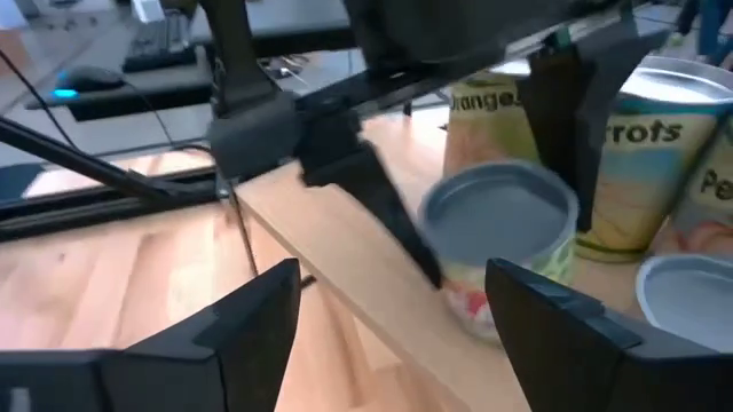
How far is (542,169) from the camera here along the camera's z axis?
6.48 inches

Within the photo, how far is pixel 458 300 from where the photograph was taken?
0.561 ft

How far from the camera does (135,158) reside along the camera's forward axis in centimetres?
65.9

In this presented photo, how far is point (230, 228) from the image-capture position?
1.612 ft

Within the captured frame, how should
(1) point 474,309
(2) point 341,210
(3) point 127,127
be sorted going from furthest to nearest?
(3) point 127,127, (2) point 341,210, (1) point 474,309

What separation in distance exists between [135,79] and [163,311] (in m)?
0.629

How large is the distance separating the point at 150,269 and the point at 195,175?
0.595 feet

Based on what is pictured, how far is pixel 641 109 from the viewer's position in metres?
0.167

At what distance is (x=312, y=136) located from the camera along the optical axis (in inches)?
5.20

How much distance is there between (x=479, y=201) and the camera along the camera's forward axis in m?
0.174

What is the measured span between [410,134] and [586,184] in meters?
0.228

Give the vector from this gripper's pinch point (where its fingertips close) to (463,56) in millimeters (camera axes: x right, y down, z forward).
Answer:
(23, -69, 13)

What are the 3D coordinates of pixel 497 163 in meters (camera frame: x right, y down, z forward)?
(0.063, -0.022, 0.172)

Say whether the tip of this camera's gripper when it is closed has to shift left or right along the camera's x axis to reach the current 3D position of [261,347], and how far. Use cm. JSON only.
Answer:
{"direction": "left", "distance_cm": 3.1}

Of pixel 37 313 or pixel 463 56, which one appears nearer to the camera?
pixel 463 56

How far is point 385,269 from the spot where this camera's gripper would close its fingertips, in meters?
0.119

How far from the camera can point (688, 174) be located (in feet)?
0.578

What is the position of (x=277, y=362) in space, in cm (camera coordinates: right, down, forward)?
(-1.9, 3.5, 8.3)

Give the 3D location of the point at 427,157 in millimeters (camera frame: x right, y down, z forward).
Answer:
(59, -47, 330)

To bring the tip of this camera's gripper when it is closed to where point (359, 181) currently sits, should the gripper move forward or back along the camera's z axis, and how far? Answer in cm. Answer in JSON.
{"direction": "forward", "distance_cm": 3.2}

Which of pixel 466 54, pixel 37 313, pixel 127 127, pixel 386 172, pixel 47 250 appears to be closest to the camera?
pixel 466 54

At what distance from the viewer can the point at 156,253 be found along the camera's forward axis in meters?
0.458

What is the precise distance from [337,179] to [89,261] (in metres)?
0.457

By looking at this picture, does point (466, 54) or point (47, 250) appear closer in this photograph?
point (466, 54)

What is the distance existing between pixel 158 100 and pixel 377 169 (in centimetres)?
79.5

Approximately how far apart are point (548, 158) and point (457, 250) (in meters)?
0.062

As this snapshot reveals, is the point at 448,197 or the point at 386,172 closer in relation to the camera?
the point at 386,172
